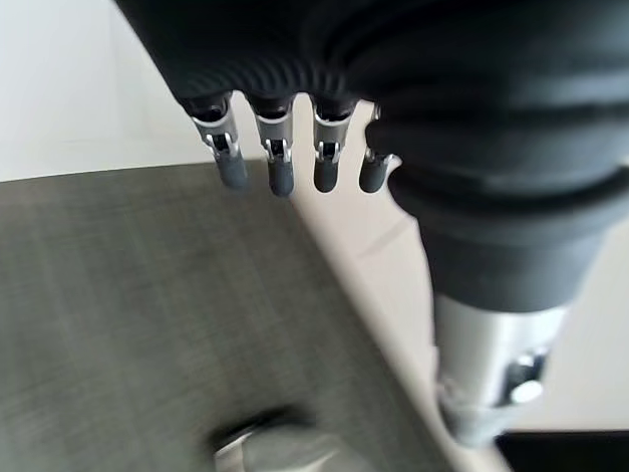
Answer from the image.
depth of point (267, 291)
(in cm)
Approx. 68.7 cm.
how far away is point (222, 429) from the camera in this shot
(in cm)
Approx. 53.5 cm.
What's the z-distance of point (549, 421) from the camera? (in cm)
Approx. 44.5 cm.
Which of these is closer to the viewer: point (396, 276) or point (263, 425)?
Point (263, 425).
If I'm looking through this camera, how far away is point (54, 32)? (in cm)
Approx. 47.0 cm.
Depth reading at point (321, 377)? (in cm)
Approx. 63.0 cm.
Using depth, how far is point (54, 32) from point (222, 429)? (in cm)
Approx. 66.5 cm.
